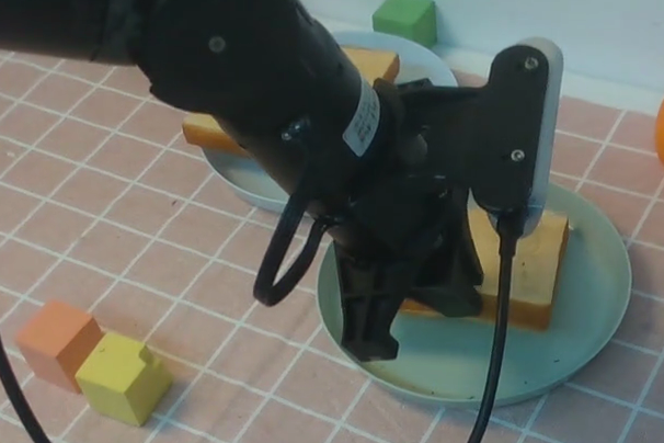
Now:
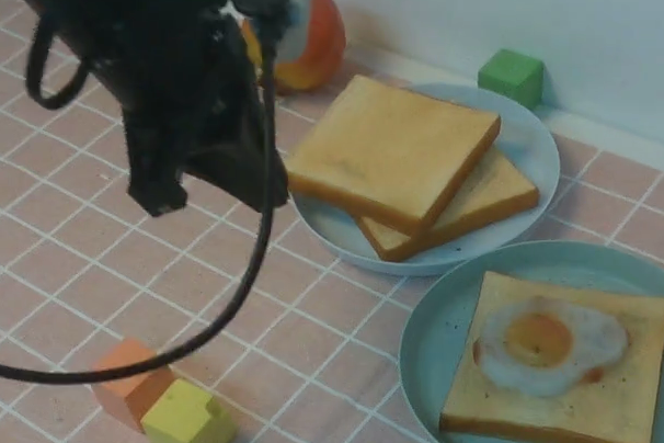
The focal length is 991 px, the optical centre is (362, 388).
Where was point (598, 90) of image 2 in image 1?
[488, 23]
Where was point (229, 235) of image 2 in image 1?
[144, 196]
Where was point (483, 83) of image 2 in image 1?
[378, 27]
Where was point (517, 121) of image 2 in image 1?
[415, 59]
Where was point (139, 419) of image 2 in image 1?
[73, 375]
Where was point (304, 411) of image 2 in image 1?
[237, 354]
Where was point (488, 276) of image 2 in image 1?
hidden
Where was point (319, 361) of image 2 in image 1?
[247, 305]
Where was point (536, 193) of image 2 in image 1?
hidden
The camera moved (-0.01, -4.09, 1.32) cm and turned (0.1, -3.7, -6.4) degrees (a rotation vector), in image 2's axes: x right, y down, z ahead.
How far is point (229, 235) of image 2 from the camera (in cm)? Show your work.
In image 1: (144, 196)
Lens distortion: small
Without the rotation = (144, 196) rotated by (-0.1, 3.7, 6.4) degrees = (232, 181)
Parallax in y = 181 - 235 = -54 px
Pixels from centre = 181 - 388 = -207 px
Depth = (focal length * move down - pixels from centre * move ahead) / parallax = (991 * (-4.09) - (-207) * 1.32) / (-54) = (-4053.19 - (-273.24)) / (-54) = -3779.95 / (-54) = 70.0 cm
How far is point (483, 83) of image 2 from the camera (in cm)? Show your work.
In image 1: (378, 27)
Lens distortion: small
Without the rotation = (378, 27) rotated by (-0.1, 3.7, 6.4) degrees = (482, 35)
Parallax in y = 35 - 83 = -48 px
Pixels from centre = 35 - 388 = -353 px
Depth = (focal length * move down - pixels from centre * move ahead) / parallax = (991 * (-4.09) - (-353) * 1.32) / (-48) = (-4053.19 - (-465.96)) / (-48) = -3587.23 / (-48) = 74.7 cm
